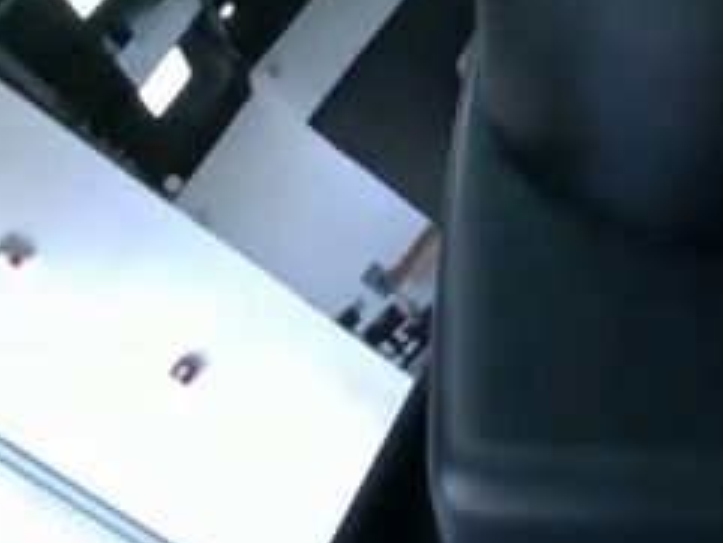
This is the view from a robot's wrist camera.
The camera sees the surface at (490, 286) at a depth of 0.06 meters.
Looking through the camera, the surface at (649, 310) is about 0.06 meters away.
As far as I can tell, the surface at (664, 517) is 0.05 meters from the camera.
The distance from the camera to the surface at (529, 289) is 0.06 meters.
